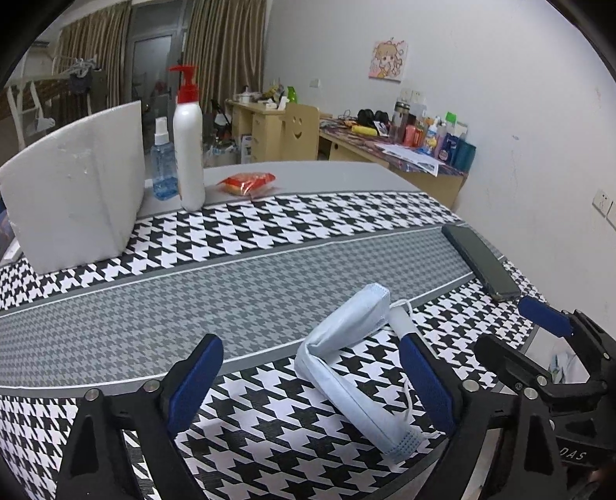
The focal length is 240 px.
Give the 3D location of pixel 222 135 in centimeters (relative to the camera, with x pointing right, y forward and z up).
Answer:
(-106.2, 263.2, 145.9)

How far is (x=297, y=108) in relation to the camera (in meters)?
1.024

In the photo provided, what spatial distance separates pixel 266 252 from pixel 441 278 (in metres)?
0.207

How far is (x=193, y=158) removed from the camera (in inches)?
10.23

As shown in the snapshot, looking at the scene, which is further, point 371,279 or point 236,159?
point 236,159

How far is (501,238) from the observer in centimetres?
82.5

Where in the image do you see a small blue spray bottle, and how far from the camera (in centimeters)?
(163, 161), 29.4 centimeters

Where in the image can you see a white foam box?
[75,196]

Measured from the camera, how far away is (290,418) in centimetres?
12.4

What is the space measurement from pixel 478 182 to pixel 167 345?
1226 mm

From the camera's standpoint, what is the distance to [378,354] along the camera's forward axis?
171 millimetres

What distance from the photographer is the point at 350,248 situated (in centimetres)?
27.6

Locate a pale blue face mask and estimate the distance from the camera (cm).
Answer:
(341,327), 13.8 cm

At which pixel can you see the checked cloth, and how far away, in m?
[270,235], 0.275 m

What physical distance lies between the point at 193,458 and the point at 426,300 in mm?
247

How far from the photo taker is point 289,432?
0.117 meters

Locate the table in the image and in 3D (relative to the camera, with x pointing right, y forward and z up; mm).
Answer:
(246, 305), at (-51, 193, -46)

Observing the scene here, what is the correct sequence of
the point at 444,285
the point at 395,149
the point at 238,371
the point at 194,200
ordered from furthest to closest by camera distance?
the point at 395,149
the point at 194,200
the point at 444,285
the point at 238,371

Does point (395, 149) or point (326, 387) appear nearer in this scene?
point (326, 387)

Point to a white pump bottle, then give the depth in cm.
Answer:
[188, 142], 24.3 cm

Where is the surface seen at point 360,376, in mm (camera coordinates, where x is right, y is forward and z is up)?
(38, 154, -92)

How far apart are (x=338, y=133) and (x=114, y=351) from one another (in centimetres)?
102.6

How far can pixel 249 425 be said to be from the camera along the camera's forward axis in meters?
0.117
